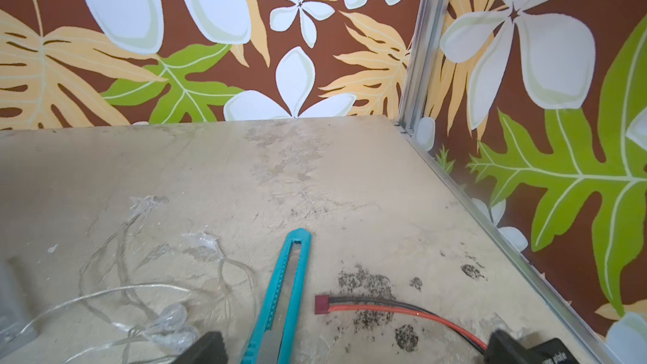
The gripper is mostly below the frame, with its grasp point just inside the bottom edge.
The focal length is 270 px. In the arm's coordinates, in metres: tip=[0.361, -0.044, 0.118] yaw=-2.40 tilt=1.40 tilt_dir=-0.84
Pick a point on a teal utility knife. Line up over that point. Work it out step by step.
Teal utility knife: pixel (275, 329)
Going straight down, the gripper lands: below the picture
Gap right in the picture ≈ -0.049 m
Gap up in the picture ≈ 0.056 m
Picture right, in the arm's axes = (cos(yaw), sin(yaw)) = (cos(-2.40), sin(-2.40)) = (-0.737, -0.675)
Picture up, in the arm's axes = (-sin(yaw), cos(yaw)) = (0.675, -0.737)
Move = gap right * picture right + gap up * picture up = -0.049 * (-0.737, -0.675) + 0.056 * (0.675, -0.737) = (0.074, -0.008) m
Target = tip + move = (0.361, -0.044) + (0.074, -0.008) = (0.435, -0.052) m
Length of the move = sqrt(0.074^2 + (-0.008)^2) = 0.074 m
Lined up before moving (within 0.02 m)? 0.074 >= 0.02, so no
